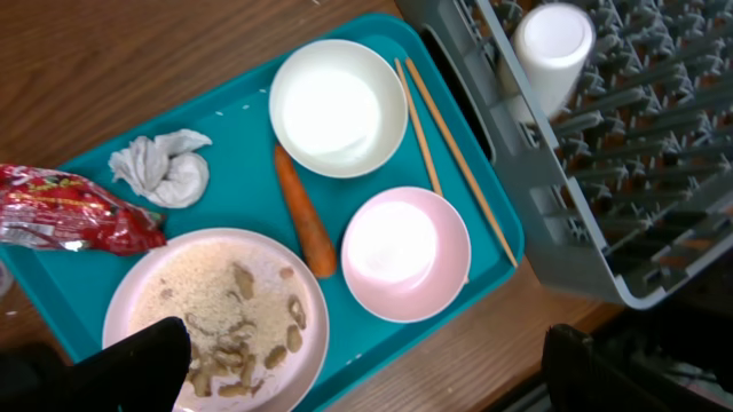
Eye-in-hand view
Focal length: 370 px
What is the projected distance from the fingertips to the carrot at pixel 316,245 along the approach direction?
213 mm
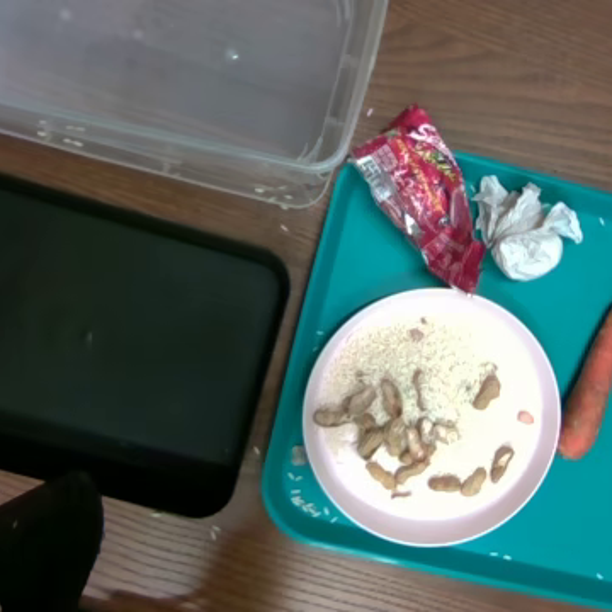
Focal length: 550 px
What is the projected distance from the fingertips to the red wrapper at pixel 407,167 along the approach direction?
318 mm
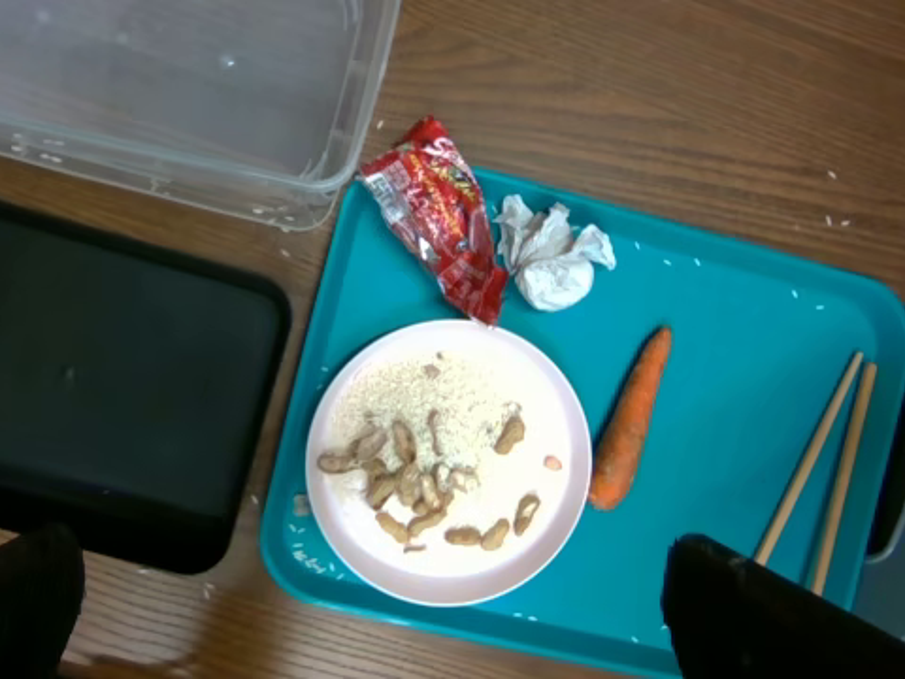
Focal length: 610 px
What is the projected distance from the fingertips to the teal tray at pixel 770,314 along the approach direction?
326 mm
